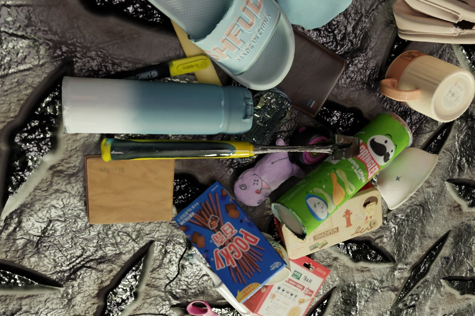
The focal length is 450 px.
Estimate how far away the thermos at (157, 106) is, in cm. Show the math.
Edges: (62, 103), (254, 108)
Actual size parallel to the image plane ~ 22.8 cm
Size in the image = sqrt((254 - 62)**2 + (108 - 103)**2) = 192 px
Depth = focal length * actual size / size in the image = 450 * 22.8 / 192 = 53.4 cm
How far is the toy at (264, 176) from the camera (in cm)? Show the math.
Edges: (237, 199), (293, 163)
Actual size parallel to the image plane ~ 10.1 cm
Size in the image = sqrt((293 - 237)**2 + (199 - 163)**2) = 67 px
Depth = focal length * actual size / size in the image = 450 * 10.1 / 67 = 67.8 cm
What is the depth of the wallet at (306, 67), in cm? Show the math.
Edges: (328, 48), (293, 106)
Actual size parallel to the image plane ~ 9.3 cm
Size in the image = sqrt((328 - 293)**2 + (106 - 48)**2) = 68 px
Depth = focal length * actual size / size in the image = 450 * 9.3 / 68 = 61.5 cm
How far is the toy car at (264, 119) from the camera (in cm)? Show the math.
Edges: (277, 87), (238, 140)
Actual size parallel to the image plane ~ 9.3 cm
Size in the image = sqrt((277 - 238)**2 + (140 - 87)**2) = 66 px
Depth = focal length * actual size / size in the image = 450 * 9.3 / 66 = 63.4 cm
